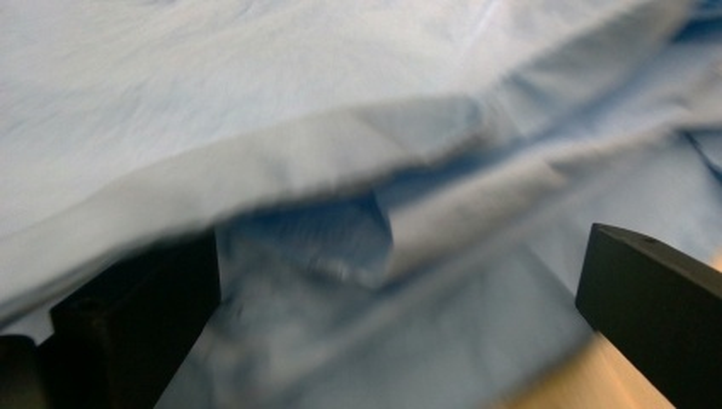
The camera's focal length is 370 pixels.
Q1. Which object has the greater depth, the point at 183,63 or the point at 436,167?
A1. The point at 183,63.

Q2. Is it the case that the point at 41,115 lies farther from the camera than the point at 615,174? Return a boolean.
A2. True

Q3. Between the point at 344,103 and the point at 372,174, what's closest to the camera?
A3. The point at 372,174.

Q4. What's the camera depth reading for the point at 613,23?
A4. Roughly 13.7 centimetres.

